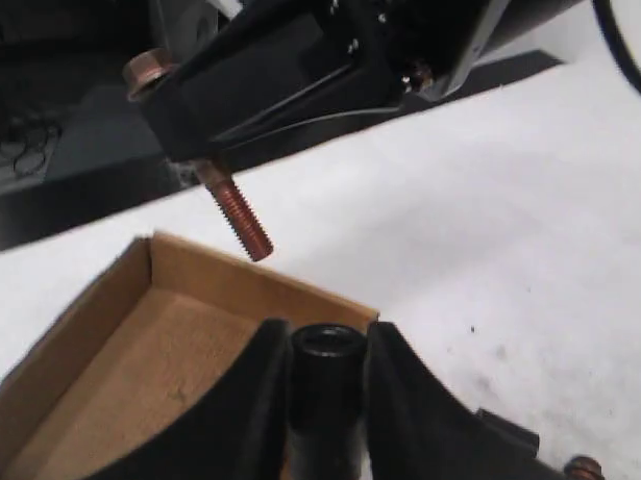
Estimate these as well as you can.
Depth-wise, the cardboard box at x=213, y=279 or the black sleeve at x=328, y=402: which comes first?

the black sleeve

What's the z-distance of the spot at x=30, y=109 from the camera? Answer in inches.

~57.9 in

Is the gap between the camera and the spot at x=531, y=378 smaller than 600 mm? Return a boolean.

true

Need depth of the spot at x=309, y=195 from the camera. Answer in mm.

~417 mm

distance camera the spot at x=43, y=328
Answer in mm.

~302 mm

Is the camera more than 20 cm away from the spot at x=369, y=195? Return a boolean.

true

